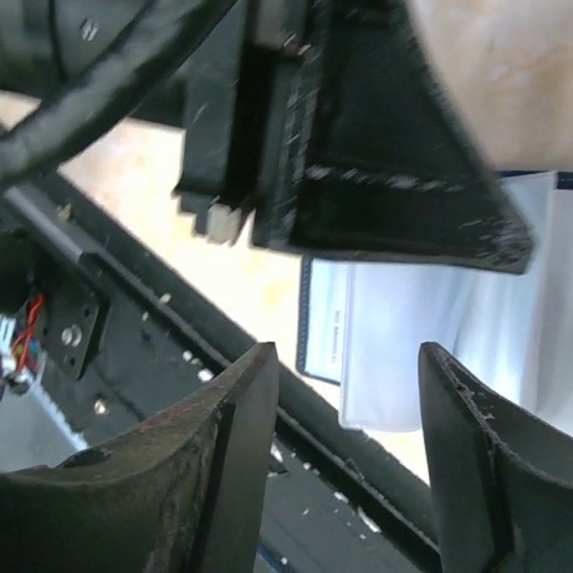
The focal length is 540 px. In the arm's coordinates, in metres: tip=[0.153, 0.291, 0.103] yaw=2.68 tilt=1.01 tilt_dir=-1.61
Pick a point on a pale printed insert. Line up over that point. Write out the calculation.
Pale printed insert: at (326, 325)
Spot straight below the gripper: (458, 332)
Gap right in the image ≈ -0.074 m
Gap up in the image ≈ -0.001 m
Image right, in the arm's axes = (cos(yaw), sin(yaw)) = (cos(2.68), sin(2.68)) = (-0.895, 0.445)
Image up, in the arm's axes = (-sin(yaw), cos(yaw)) = (-0.445, -0.895)
Move = gap right * image right + gap up * image up = -0.074 * (-0.895, 0.445) + (-0.001) * (-0.445, -0.895) = (0.067, -0.032) m
New position = tip + move = (0.153, 0.291) + (0.067, -0.032) = (0.220, 0.259) m
Distance to move = sqrt(0.067^2 + (-0.032)^2) = 0.074 m
Lined up before the move (within 0.02 m)? 0.074 >= 0.02, so no
